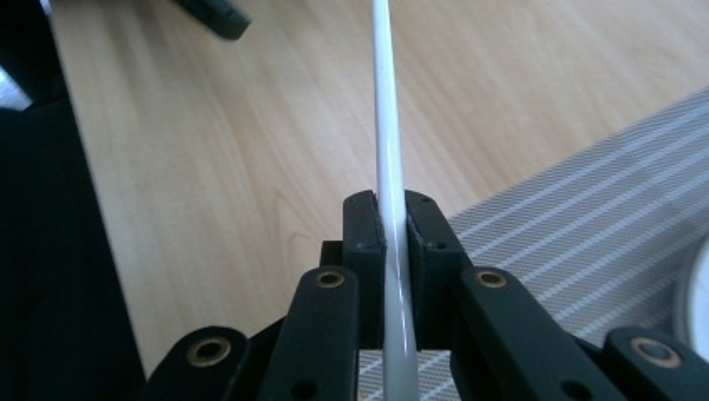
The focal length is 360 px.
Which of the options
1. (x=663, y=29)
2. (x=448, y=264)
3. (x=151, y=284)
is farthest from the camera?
(x=663, y=29)

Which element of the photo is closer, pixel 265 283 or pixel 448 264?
pixel 448 264

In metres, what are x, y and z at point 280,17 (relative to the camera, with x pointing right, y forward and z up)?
(-0.056, 0.275, 0.139)

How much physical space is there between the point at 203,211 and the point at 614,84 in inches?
11.53

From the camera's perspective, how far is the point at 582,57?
0.870ft

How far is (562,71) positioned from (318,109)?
0.18m

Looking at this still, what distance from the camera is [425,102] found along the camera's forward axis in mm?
249

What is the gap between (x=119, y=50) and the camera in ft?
0.85

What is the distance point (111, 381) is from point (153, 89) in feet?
0.60

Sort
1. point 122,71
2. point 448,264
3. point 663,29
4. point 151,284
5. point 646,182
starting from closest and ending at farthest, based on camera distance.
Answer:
point 448,264 < point 151,284 < point 646,182 < point 122,71 < point 663,29

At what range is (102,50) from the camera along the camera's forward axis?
0.26 m

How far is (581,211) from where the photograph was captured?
222 mm

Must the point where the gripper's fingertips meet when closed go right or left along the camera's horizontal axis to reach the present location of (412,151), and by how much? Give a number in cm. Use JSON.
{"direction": "right", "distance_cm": 2.9}

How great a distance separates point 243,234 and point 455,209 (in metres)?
0.13

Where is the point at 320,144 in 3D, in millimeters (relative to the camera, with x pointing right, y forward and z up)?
(-22, 236, 36)

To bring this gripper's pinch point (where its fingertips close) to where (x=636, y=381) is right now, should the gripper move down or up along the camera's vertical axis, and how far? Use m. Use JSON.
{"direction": "down", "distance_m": 0.019}

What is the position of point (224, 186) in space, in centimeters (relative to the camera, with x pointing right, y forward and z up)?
(-7.9, 22.4, 0.8)

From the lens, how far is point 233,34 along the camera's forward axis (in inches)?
7.87

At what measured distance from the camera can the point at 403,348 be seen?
7.6cm

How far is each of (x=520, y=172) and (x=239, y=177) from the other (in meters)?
0.18

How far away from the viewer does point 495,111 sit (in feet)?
0.81

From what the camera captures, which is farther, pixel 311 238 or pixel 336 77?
pixel 336 77

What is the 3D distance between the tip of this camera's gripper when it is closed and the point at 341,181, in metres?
0.12

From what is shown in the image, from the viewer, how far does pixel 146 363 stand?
0.614 feet

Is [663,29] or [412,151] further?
[663,29]

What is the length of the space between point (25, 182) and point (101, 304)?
0.10 m

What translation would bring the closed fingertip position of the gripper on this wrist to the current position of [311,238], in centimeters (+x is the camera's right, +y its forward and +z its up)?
(-3.3, 10.1, -1.6)
